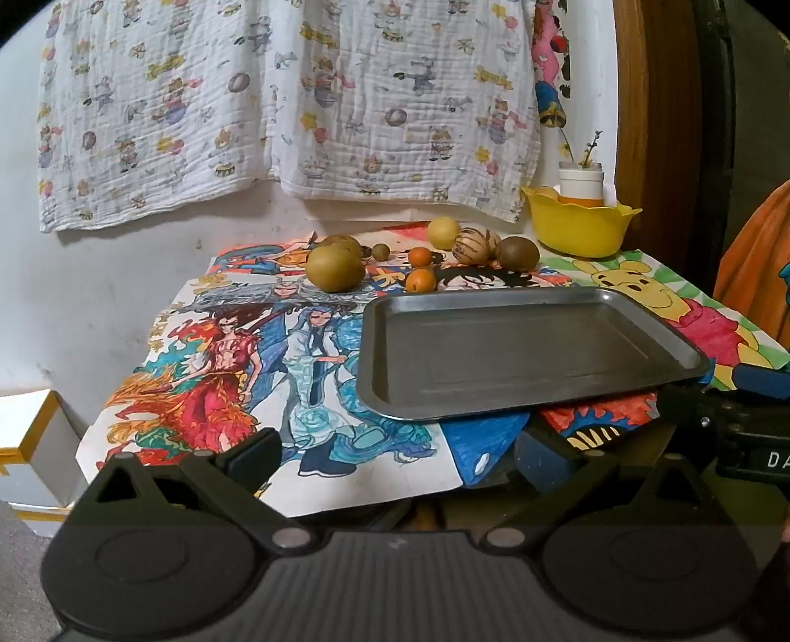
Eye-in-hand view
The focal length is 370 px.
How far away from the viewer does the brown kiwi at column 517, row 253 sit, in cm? 47.7 centimetres
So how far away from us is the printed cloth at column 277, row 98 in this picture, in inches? 17.1 inches
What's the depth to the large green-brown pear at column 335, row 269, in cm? 41.0 centimetres
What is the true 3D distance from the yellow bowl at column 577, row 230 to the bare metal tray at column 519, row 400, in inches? 16.4 inches
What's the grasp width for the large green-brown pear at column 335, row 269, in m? 0.067 metres
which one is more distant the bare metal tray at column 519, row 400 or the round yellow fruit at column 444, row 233 the round yellow fruit
